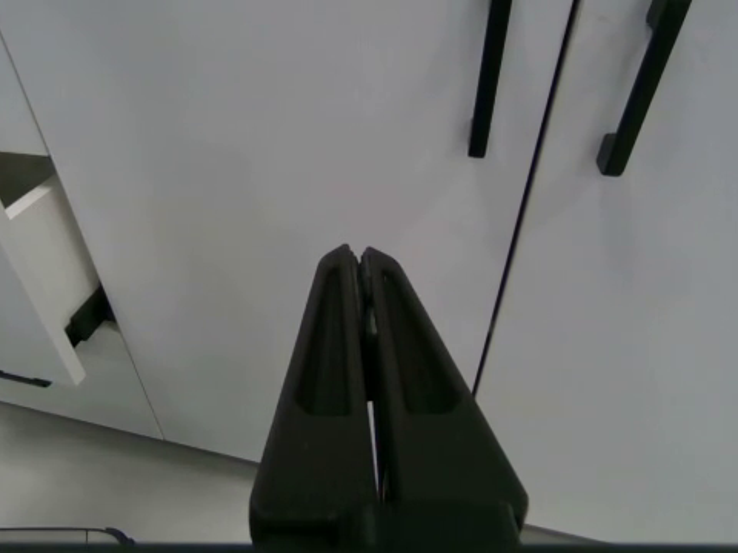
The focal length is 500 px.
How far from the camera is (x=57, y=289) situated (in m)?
0.467

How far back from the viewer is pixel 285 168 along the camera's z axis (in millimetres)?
381

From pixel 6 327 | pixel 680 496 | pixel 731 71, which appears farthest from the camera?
pixel 680 496

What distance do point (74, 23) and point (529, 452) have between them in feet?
1.851

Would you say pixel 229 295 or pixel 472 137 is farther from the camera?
pixel 229 295

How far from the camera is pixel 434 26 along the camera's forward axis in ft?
1.002

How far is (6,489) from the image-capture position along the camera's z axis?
0.708 metres

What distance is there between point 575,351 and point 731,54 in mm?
243

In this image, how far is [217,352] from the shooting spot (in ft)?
1.757

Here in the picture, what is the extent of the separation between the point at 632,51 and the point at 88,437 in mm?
857

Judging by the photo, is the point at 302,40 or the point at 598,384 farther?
the point at 598,384

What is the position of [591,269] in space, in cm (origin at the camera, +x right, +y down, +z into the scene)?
(16.6, -0.5, 39.6)

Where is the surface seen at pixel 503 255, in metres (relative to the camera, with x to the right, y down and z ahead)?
(0.102, -0.016, 0.400)

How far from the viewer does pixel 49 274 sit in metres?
0.454

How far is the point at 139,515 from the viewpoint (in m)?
0.688

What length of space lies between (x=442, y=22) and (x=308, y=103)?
0.101 metres

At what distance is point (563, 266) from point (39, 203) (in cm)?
45.6

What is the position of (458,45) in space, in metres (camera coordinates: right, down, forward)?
(0.053, -0.141, 0.311)

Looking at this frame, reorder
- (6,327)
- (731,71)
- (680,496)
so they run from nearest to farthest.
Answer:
(731,71), (6,327), (680,496)

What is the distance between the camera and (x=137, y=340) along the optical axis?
1.806ft

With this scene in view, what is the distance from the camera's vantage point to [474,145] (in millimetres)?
323

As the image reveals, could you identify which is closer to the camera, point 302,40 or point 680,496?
point 302,40

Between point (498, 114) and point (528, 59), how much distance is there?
3.7 centimetres
